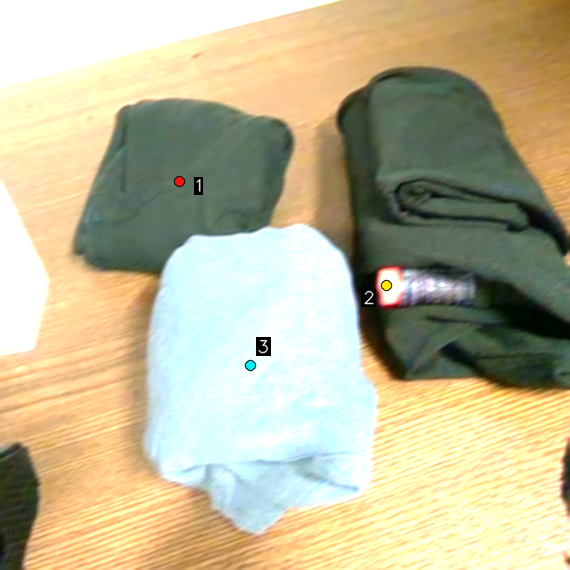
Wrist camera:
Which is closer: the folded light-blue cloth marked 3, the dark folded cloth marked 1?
the folded light-blue cloth
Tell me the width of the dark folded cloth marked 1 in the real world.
10.9 cm
